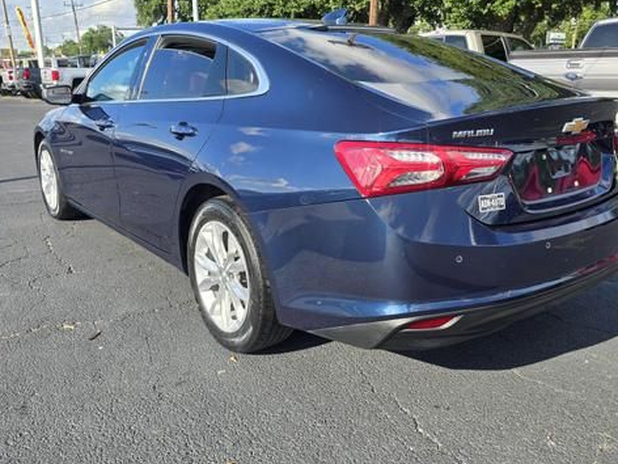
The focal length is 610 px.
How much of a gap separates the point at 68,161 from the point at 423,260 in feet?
11.5

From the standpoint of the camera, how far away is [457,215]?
228 centimetres

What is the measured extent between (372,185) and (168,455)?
1294 millimetres

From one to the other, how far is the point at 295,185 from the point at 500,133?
85 centimetres

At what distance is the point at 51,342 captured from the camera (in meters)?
3.25

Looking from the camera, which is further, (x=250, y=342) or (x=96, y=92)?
(x=96, y=92)

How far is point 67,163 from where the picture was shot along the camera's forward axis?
4.85 meters

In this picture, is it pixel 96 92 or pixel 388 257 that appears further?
pixel 96 92

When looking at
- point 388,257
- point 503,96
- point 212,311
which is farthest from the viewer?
point 212,311

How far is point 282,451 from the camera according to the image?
2388 millimetres

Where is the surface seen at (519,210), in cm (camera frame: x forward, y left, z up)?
(244, -85, 9)

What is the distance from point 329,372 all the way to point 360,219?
0.97 m

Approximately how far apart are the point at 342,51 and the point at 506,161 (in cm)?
110

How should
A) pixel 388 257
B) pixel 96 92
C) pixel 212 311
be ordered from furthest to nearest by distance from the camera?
pixel 96 92 > pixel 212 311 > pixel 388 257

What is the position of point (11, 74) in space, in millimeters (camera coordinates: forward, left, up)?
(25910, 12637, 6707)

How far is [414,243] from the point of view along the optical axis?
2256mm

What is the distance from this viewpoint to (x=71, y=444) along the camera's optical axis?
2.42m

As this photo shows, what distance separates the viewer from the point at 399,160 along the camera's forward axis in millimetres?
2262

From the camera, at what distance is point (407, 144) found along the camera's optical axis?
2264 mm

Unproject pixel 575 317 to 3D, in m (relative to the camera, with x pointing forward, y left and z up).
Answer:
(3.47, -1.54, -0.49)

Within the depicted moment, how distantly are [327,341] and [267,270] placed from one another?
2.45 feet

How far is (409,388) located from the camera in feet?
9.22

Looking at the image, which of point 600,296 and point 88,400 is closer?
point 88,400
